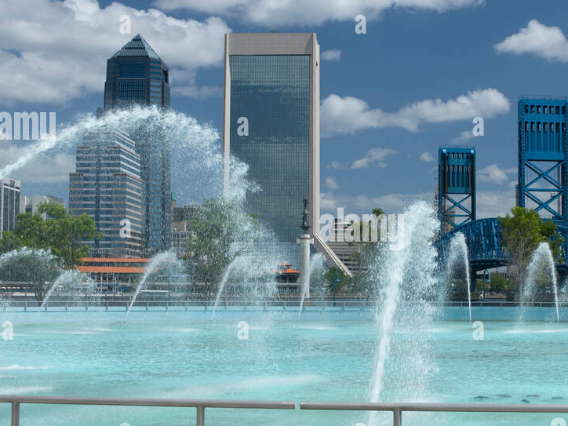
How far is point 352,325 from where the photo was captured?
38288 millimetres

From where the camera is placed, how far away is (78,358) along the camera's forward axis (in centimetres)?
2035

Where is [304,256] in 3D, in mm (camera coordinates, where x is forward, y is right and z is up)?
(56112, 1658, -3466)

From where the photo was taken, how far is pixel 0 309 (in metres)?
41.4

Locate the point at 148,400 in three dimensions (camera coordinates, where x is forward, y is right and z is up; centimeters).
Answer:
(532, -99, -138)

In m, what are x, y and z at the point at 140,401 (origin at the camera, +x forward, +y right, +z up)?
(5.22, -1.03, -1.36)

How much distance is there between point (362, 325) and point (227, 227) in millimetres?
42693

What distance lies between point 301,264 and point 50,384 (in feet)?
177

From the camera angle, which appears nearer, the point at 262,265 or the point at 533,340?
the point at 533,340

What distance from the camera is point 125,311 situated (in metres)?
43.8

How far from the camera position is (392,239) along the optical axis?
34.6 metres

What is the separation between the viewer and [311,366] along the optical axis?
1846 cm

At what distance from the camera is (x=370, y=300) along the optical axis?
54285 mm

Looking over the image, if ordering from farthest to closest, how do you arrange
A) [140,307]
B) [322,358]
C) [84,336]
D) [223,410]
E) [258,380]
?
[140,307]
[84,336]
[322,358]
[258,380]
[223,410]

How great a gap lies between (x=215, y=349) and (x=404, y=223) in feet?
33.9

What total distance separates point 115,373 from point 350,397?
246 inches

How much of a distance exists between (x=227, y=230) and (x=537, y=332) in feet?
164

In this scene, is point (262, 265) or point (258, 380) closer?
point (258, 380)

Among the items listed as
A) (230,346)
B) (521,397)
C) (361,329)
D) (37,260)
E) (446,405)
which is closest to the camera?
(446,405)

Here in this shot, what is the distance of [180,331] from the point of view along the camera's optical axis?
32.8 m

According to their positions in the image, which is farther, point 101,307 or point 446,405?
point 101,307

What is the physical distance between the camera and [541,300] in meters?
58.6

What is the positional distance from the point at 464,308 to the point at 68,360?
111 ft
